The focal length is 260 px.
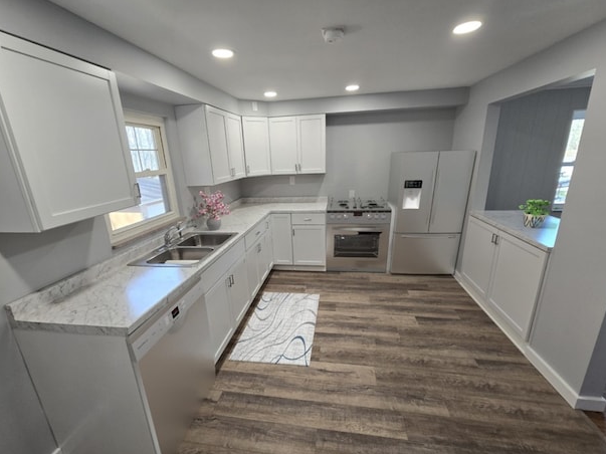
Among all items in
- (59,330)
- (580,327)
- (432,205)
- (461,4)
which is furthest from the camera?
(432,205)

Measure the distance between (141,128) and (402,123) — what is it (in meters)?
3.32

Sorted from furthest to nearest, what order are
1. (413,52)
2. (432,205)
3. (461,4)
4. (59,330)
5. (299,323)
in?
(432,205)
(299,323)
(413,52)
(461,4)
(59,330)

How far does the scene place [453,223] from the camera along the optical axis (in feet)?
10.9

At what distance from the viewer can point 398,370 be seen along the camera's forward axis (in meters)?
2.04

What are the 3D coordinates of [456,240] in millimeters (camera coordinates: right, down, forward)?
(1985, 180, 3413)

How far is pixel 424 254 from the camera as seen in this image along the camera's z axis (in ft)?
11.5

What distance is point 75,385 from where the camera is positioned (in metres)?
1.25

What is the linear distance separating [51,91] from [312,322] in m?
2.49

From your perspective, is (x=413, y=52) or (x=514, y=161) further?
(x=514, y=161)

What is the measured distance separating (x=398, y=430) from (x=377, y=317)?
3.78 feet

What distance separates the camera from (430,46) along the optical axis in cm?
194

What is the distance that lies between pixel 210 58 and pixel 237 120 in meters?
1.36

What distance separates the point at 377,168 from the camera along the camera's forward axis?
401cm

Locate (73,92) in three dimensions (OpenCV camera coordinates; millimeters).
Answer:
(-1131, -660, 1250)

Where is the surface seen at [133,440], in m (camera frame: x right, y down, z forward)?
(-0.88, 1.11, 1.29)

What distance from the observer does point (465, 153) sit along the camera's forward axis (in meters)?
3.08

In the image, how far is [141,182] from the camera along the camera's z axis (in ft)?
7.57

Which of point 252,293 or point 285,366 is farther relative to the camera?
point 252,293

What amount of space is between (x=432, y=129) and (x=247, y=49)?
9.74 ft

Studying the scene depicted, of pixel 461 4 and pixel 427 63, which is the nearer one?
pixel 461 4

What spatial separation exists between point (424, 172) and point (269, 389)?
285cm

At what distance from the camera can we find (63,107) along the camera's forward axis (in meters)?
1.20
